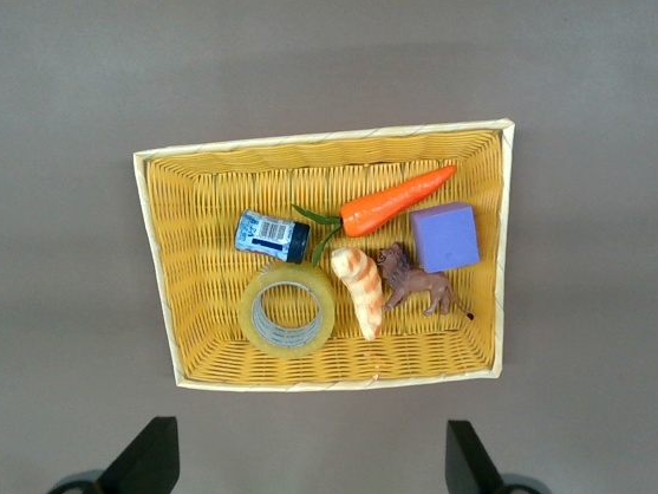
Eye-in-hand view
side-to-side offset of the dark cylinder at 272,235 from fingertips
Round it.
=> Just about 3 inches left.
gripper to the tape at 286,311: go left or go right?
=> For the tape at 286,311, it's left.
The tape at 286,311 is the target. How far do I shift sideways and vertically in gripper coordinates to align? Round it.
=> Aligning the claw with the tape at 286,311 in the gripper's own frame takes 2 inches left and 2 inches down.
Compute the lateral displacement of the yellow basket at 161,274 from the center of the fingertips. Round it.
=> 8 inches left to line up with the yellow basket at 161,274.
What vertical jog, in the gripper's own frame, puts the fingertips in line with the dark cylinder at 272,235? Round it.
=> Offset is 2 inches up.
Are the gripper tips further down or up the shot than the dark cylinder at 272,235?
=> The gripper tips are further down in the shot.
